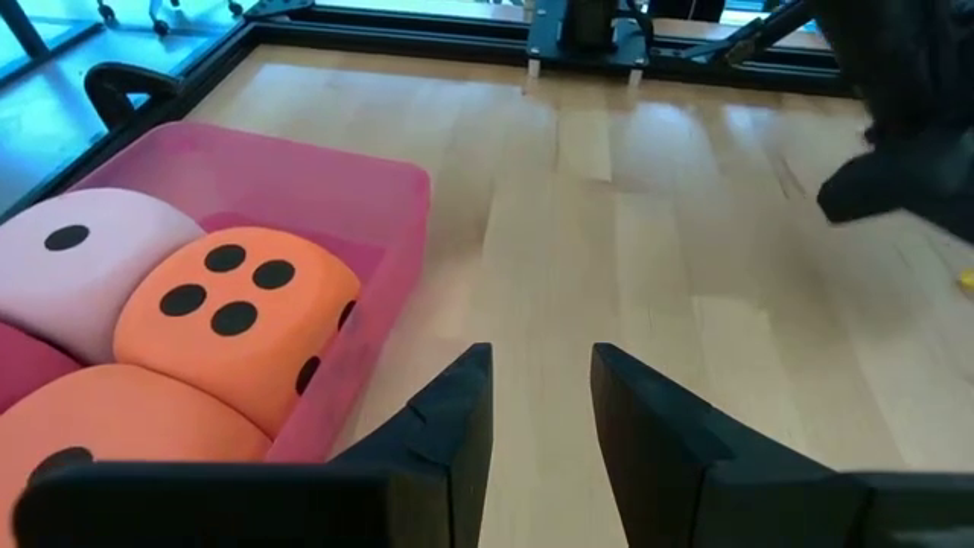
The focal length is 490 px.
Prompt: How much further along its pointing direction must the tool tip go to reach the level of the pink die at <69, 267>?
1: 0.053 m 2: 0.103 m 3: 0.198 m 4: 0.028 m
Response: 2

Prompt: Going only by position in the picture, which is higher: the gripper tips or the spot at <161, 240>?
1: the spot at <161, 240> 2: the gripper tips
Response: 1

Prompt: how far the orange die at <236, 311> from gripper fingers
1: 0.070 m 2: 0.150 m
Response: 2

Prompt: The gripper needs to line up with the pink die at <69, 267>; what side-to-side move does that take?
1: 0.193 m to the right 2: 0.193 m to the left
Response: 2

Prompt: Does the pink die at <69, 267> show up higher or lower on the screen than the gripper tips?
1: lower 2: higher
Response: 2

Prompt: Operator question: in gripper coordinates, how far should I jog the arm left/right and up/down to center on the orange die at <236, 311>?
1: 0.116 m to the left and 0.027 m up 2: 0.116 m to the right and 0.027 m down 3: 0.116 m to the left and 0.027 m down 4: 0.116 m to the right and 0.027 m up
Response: 3

